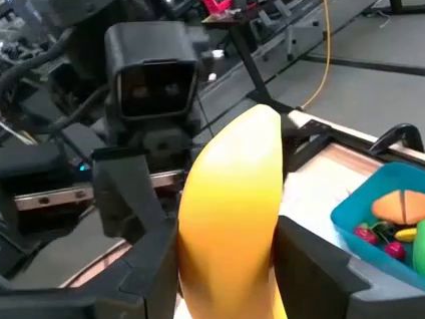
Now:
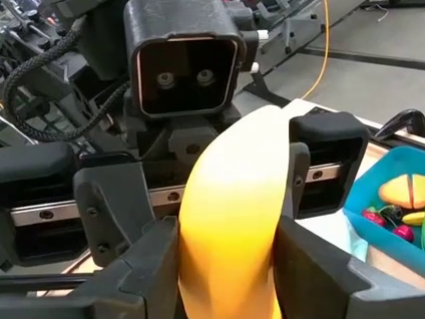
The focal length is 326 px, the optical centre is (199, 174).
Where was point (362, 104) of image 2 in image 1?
[363, 112]
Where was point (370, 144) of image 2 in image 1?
[364, 158]
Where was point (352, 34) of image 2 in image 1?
[354, 41]
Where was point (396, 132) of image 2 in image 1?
[390, 146]
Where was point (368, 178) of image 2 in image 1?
[360, 193]
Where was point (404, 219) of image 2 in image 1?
[397, 235]
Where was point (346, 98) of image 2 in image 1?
[346, 106]
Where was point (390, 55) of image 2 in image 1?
[392, 62]
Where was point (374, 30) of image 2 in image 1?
[376, 37]
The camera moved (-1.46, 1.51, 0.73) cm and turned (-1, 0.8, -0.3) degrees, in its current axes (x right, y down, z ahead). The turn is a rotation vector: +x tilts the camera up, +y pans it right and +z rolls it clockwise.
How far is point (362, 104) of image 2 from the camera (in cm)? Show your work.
In image 1: (363, 112)
Lens distortion: small
With the camera's turn undone = (363, 112) rotated by (1, -0.8, 0.3) degrees = (358, 107)
Parallax in x = 358 − 362 = -4 px, too small to triangulate
Depth ≈ 202.5 cm
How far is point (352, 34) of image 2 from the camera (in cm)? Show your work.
In image 1: (354, 41)
Lens distortion: small
With the camera's turn undone = (354, 41) rotated by (1, -0.8, 0.3) degrees = (350, 36)
Parallax in x = 350 − 352 = -2 px, too small to triangulate
Depth ≈ 282.7 cm
